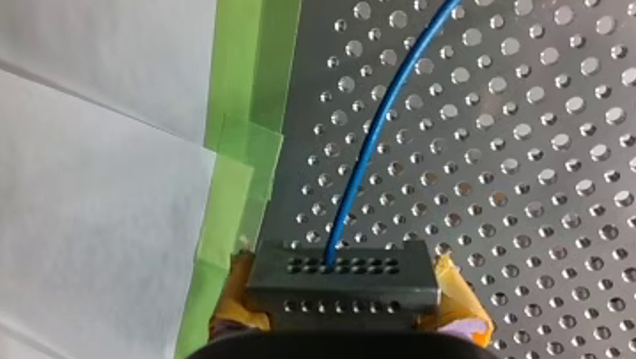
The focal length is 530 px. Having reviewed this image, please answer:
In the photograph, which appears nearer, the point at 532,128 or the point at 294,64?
the point at 532,128

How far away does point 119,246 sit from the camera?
403 millimetres

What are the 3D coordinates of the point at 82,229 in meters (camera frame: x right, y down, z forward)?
(-0.179, 0.038, 0.412)

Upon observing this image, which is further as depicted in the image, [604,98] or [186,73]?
[186,73]

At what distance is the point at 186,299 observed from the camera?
391 millimetres

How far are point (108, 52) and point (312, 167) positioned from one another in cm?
15.1

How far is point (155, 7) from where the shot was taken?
32.9cm

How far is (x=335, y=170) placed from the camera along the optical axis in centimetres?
32.3

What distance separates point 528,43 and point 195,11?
7.39 inches

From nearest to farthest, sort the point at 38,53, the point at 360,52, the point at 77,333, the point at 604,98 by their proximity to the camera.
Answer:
1. the point at 604,98
2. the point at 360,52
3. the point at 38,53
4. the point at 77,333

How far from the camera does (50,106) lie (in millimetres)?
378

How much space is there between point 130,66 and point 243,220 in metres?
0.12

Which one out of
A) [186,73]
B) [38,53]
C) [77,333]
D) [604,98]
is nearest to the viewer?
[604,98]

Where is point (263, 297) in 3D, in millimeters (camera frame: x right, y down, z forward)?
(-12, 26, 115)

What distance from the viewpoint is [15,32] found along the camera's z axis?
1.221 ft

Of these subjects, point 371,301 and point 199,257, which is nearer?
point 371,301

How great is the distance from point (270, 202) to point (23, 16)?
0.21m

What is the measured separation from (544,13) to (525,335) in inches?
7.42

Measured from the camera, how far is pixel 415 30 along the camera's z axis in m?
0.29

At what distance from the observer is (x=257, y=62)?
1.043ft

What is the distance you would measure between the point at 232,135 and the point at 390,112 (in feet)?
0.33

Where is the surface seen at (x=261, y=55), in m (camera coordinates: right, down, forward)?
(-0.033, -0.072, 0.316)

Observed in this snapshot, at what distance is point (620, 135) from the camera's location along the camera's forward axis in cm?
27.0
